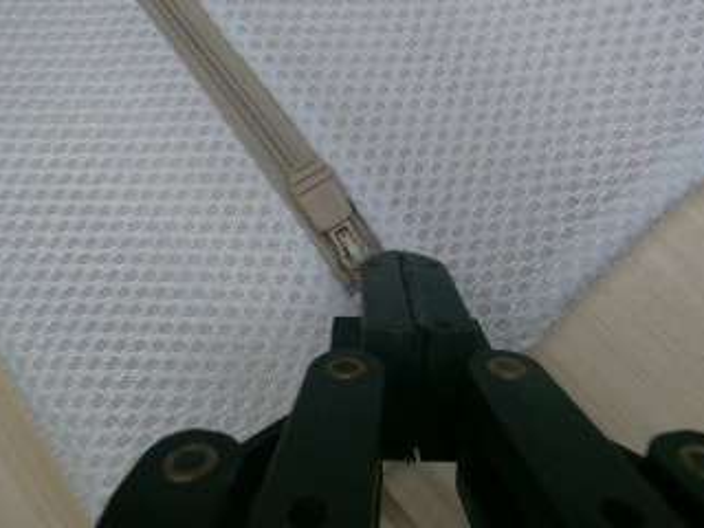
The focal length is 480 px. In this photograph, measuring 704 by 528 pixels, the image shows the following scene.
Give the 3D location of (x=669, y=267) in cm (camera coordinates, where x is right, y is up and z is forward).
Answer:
(7.4, -0.1, 10.9)

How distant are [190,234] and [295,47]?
0.06m

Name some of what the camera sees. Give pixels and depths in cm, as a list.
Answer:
- beige slider (320, 199): 10.6 cm

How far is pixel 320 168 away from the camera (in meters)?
0.12

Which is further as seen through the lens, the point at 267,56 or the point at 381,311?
the point at 267,56

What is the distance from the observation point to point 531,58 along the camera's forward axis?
116 mm

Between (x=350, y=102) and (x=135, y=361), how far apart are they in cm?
7.8

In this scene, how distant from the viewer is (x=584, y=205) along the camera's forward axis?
4.28 inches

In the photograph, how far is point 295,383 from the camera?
101mm

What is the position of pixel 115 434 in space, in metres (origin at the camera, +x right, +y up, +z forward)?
(-0.050, -0.036, 0.101)

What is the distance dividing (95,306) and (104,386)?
17 mm

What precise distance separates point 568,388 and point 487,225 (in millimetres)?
42

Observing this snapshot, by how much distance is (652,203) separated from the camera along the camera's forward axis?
0.11m

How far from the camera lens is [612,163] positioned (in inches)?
4.32

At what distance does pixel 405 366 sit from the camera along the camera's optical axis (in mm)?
67

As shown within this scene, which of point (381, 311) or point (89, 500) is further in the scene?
point (89, 500)

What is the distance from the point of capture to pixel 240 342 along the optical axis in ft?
0.34

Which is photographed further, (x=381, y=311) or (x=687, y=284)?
(x=687, y=284)
